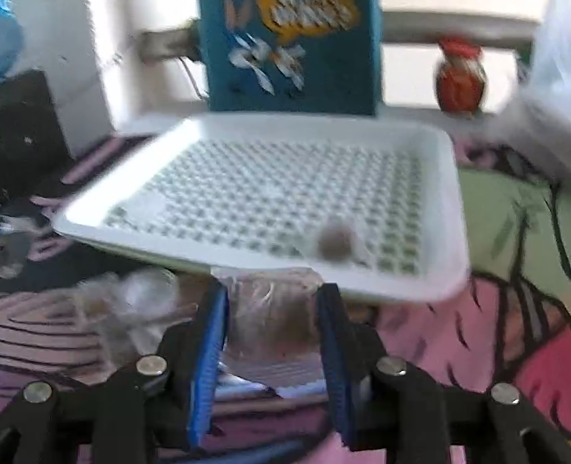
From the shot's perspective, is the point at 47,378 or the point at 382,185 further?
the point at 382,185

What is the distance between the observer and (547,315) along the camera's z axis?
203 millimetres

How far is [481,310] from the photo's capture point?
219mm

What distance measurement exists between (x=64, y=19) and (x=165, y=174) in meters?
0.37

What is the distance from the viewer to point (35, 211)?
14.29 inches

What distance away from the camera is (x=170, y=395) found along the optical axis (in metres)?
0.07

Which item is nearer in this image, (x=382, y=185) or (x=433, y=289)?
(x=433, y=289)

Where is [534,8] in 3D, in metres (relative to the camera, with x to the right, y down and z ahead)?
(1.065, -0.897, 1.149)

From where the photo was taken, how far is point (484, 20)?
18.47 inches

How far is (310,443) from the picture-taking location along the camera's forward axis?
166mm

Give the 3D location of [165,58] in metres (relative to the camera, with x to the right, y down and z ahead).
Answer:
(-0.218, -0.314, 0.623)

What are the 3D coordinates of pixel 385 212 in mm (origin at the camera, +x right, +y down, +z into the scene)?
(80, -14, 298)

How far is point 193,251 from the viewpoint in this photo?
23.6 centimetres

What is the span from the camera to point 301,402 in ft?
0.61

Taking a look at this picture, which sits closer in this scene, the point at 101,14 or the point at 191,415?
the point at 191,415

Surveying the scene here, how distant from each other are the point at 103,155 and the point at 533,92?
1.813 ft

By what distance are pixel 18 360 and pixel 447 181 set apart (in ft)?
1.13

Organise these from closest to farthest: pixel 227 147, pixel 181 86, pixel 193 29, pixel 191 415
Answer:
pixel 191 415 < pixel 227 147 < pixel 193 29 < pixel 181 86

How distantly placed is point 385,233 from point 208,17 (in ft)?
1.34

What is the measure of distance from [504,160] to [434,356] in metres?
0.28

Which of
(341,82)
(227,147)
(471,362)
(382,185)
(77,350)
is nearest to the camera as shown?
(471,362)

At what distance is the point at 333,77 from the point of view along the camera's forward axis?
19.26 inches

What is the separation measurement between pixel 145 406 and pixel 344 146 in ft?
1.22
